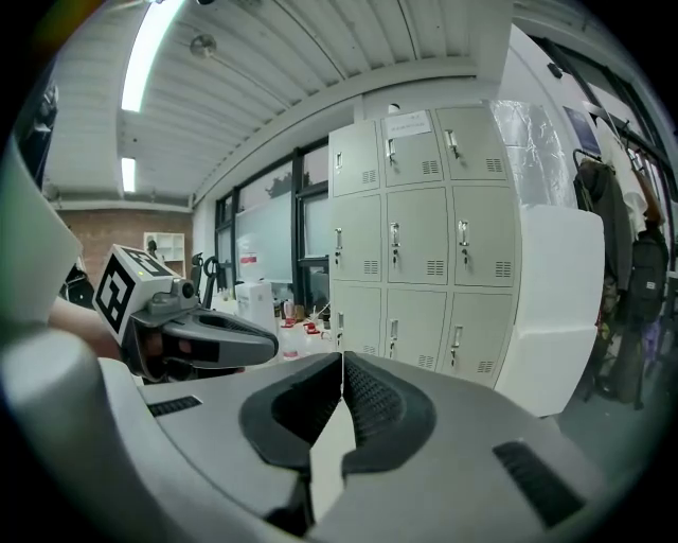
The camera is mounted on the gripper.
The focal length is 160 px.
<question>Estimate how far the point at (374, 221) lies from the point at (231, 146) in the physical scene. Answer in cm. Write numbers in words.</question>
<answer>Three hundred centimetres</answer>
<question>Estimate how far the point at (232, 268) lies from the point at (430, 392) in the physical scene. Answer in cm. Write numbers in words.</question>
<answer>Three hundred sixty centimetres</answer>
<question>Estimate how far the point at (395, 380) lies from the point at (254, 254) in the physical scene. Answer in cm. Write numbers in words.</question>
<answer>One hundred eighty-two centimetres</answer>
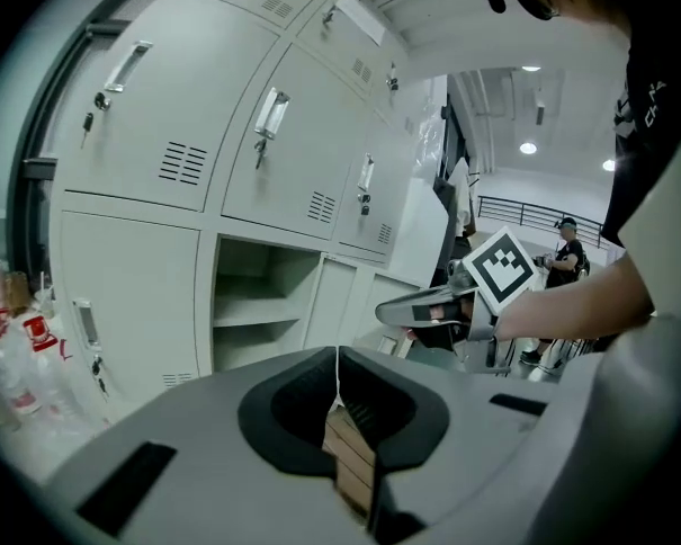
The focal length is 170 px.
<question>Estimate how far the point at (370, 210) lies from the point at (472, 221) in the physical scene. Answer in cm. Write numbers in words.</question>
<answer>One hundred thirty-one centimetres</answer>
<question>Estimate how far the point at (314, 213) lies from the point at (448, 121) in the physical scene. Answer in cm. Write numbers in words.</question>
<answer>Four hundred seventy-five centimetres</answer>
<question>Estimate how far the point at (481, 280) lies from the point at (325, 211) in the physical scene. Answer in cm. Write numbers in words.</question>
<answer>Thirty-six centimetres</answer>
